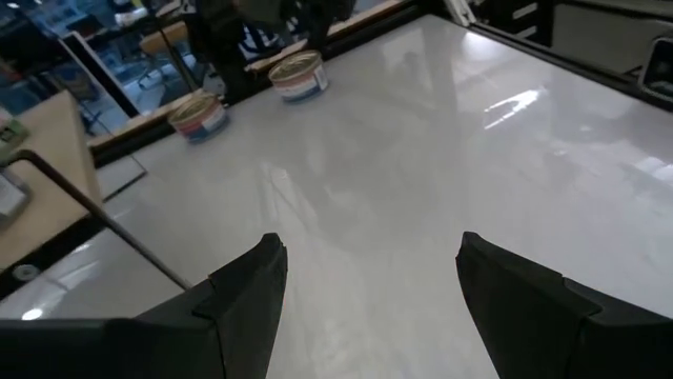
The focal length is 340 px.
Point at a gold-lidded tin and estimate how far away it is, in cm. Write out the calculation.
Pixel: (298, 77)
Endpoints: (274, 85), (323, 69)
Size in pixels = sqrt((323 - 274)**2 + (85 - 69)**2) = 52 px
True size ~ 7.5 cm
Depth = focal length * true size / size in pixels = 340 * 7.5 / 52 = 49.0 cm
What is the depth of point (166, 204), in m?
0.433
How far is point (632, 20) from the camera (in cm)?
186.9
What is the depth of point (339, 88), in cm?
50.2
